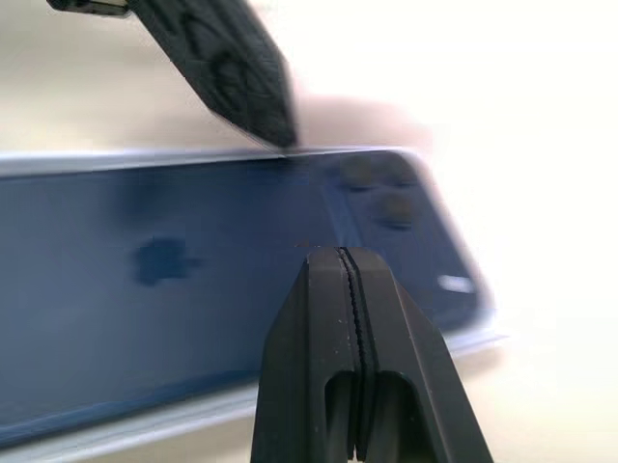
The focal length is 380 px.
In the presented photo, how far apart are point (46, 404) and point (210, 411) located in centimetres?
3.3

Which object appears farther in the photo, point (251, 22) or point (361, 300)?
point (251, 22)

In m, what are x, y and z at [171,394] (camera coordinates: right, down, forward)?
(-0.028, 0.035, 0.081)

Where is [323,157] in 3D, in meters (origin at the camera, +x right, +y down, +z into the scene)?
(0.007, -0.026, 0.136)

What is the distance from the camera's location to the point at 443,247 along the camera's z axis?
0.399 ft

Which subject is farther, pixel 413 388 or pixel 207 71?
pixel 207 71

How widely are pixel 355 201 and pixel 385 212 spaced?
0.034 feet

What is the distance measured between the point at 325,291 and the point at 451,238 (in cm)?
7.1

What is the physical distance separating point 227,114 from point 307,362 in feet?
0.34

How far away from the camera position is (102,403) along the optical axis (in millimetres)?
78

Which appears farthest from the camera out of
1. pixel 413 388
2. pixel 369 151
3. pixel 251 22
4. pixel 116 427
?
pixel 369 151

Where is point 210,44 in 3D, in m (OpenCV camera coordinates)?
(-0.028, -0.056, 0.114)

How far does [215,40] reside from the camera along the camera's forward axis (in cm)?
11.2

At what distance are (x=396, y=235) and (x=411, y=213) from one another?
0.46 inches

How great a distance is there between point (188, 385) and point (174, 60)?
0.334 ft

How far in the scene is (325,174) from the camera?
130 mm

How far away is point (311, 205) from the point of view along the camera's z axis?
0.398 ft

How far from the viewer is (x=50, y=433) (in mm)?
75

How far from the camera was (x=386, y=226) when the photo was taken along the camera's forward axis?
122mm

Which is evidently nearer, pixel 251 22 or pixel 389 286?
pixel 389 286

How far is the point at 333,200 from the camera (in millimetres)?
124

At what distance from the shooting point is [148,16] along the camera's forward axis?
0.12 m

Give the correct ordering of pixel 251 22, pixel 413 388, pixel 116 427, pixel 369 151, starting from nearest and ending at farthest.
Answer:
1. pixel 413 388
2. pixel 116 427
3. pixel 251 22
4. pixel 369 151
